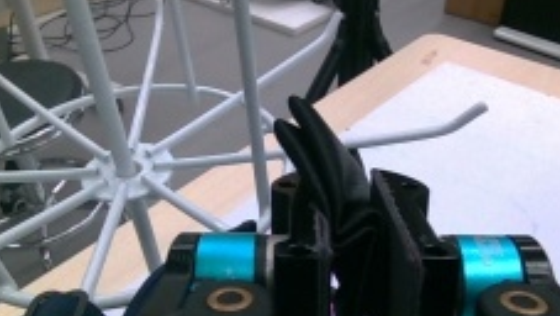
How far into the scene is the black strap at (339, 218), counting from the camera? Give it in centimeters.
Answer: 10.2cm
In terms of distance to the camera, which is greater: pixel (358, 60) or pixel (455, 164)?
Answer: pixel (358, 60)
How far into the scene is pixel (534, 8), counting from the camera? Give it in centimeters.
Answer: 203.5cm
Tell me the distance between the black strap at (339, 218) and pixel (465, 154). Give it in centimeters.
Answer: 42.9cm
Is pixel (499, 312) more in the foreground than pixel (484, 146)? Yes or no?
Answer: yes
